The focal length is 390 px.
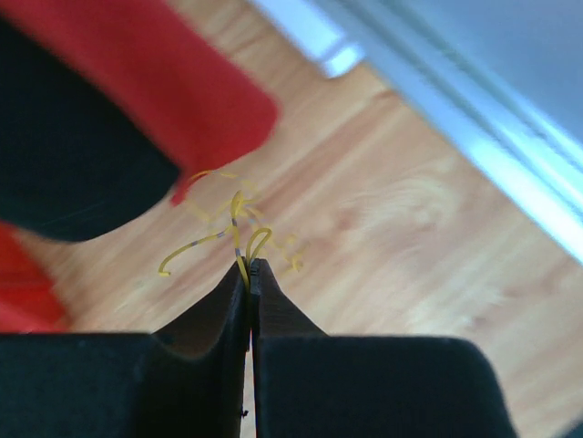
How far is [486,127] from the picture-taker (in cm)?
31.4

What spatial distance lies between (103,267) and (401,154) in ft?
0.90

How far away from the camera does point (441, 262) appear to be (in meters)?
0.30

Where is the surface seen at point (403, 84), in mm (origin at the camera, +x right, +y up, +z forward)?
(90, 109, 323)

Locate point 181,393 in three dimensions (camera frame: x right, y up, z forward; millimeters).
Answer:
(-13, -21, 47)

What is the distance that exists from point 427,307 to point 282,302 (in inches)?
8.85

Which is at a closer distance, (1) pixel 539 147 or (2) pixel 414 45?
(1) pixel 539 147

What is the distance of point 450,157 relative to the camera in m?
0.30

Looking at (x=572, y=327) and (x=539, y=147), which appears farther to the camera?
(x=539, y=147)

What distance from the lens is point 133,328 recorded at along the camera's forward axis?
33.2cm

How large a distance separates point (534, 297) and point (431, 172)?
11.3cm

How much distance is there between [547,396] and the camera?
10.93 inches

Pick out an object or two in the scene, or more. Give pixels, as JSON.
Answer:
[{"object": "short yellow cable", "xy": [237, 220]}, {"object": "red cloth", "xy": [141, 82]}]

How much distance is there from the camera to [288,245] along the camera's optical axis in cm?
31.7

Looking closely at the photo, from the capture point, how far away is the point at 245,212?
0.33 metres

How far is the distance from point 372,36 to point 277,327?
0.32 meters

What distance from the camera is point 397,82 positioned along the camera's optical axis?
0.32 m

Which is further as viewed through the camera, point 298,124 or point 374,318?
point 298,124
